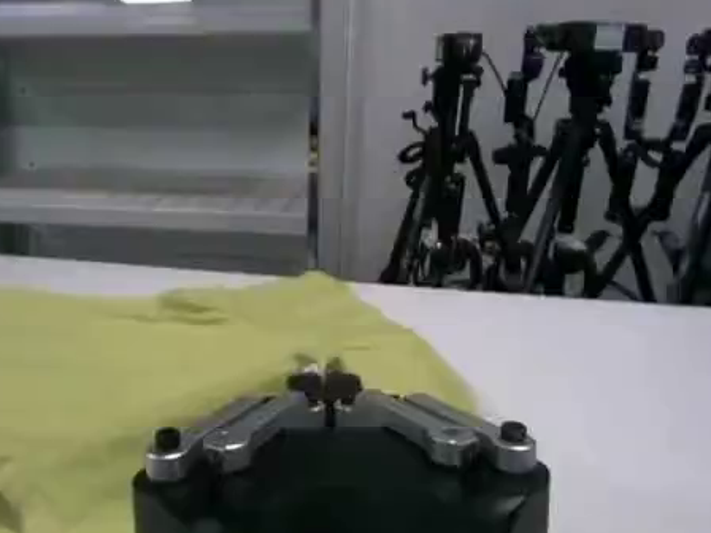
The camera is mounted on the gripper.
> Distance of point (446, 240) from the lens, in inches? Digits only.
40.3
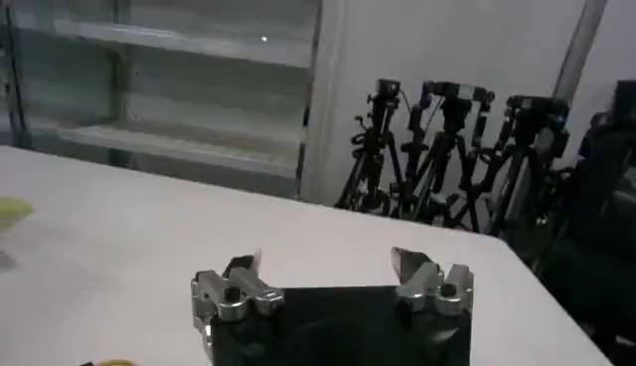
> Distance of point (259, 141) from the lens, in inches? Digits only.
55.4
